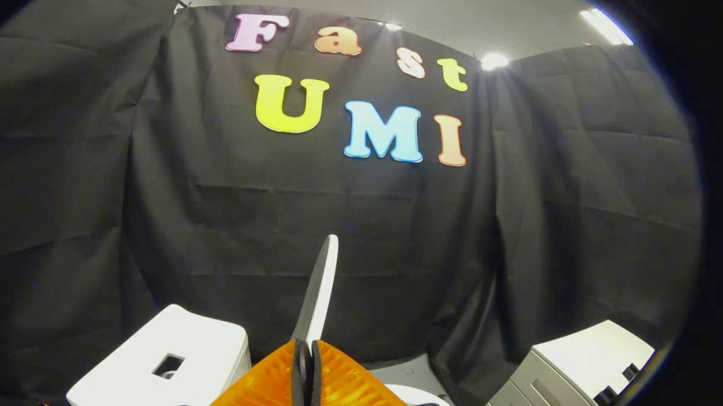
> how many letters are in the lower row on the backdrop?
three letters
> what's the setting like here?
it's an indoor space closed off with dark cloth, with lights on the ceiling above.
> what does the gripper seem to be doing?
it seems to be holding or moving a thin white object that's standing up between its fingers.
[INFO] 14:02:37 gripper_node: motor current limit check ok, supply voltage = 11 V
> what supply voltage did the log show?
11 V
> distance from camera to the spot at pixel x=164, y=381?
0.210 m
